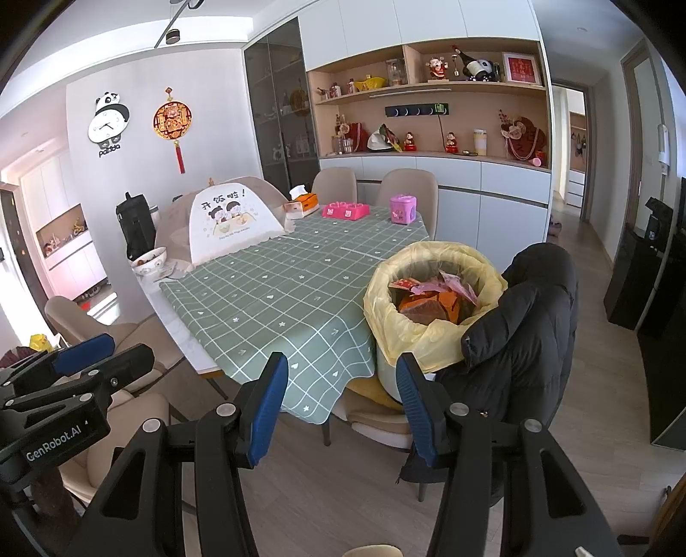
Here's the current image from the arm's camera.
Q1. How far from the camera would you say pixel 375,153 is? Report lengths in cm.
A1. 165.8 centimeters

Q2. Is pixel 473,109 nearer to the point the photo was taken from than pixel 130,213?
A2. no

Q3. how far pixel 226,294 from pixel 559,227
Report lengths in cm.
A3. 337.7 centimeters

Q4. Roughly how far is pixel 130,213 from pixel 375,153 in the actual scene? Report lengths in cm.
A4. 155.0 centimeters

